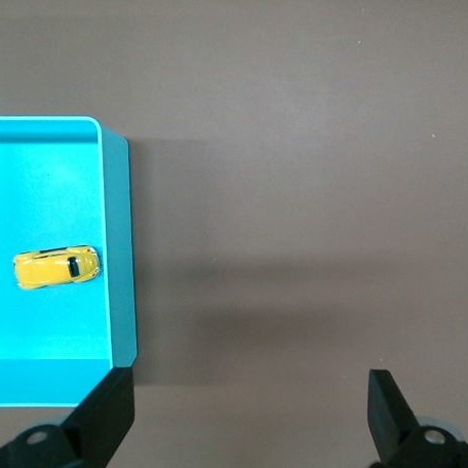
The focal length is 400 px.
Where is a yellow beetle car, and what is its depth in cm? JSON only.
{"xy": [64, 265], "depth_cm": 48.4}
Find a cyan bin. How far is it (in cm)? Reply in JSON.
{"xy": [36, 183], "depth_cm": 51.3}
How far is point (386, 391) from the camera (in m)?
0.130
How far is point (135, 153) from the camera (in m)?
0.509
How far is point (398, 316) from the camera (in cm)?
53.9
